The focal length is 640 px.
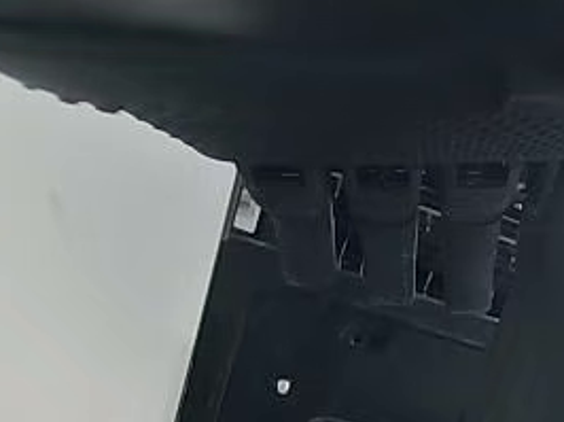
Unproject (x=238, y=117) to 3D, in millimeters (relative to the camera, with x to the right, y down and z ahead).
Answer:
(-4, -10, 76)

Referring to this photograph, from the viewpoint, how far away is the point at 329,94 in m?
0.068

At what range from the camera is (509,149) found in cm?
7.4

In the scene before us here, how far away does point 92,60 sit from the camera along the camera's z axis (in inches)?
2.71

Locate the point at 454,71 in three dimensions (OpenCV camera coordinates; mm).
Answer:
(16, -13, 60)

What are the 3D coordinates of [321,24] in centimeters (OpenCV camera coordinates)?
(0.4, -1.6, 5.9)

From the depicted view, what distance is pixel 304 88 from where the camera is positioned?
68 mm

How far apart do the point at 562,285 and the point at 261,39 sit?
0.037 meters

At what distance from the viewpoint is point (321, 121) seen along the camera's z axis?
0.074 metres

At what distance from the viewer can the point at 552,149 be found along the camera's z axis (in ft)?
0.239

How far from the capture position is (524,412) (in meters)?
0.064

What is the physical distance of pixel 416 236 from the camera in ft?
0.483

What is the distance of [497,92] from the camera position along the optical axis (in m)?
0.061
